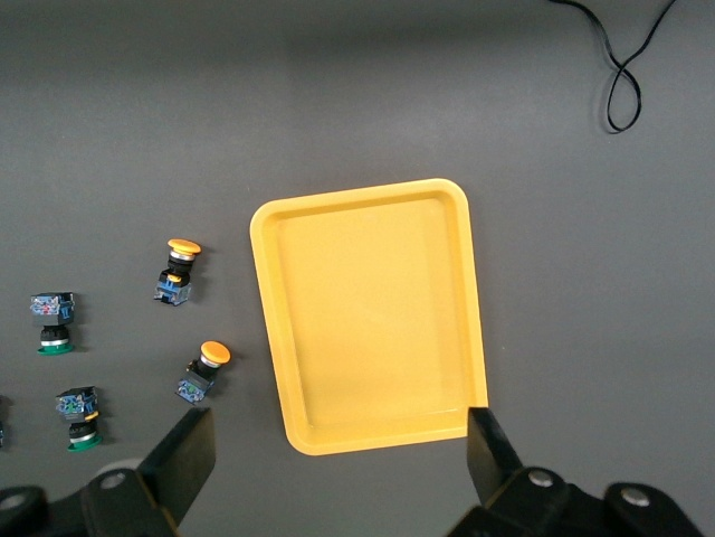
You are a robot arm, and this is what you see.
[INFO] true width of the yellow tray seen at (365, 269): 264 millimetres.
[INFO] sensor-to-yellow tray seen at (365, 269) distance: 557 millimetres.
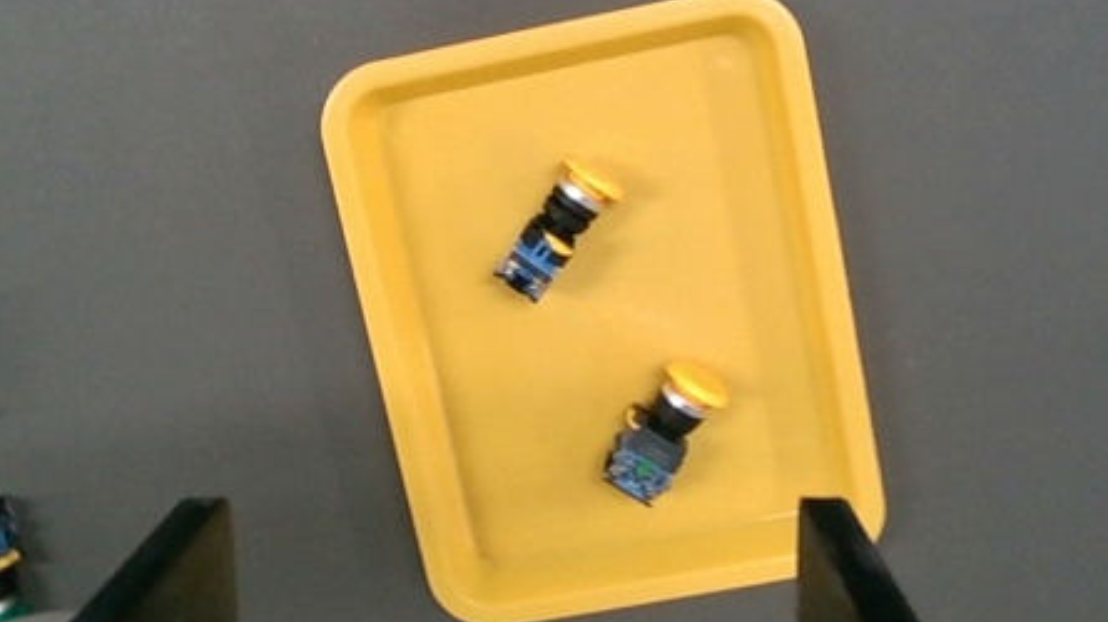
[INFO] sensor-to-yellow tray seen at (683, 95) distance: 544 millimetres.
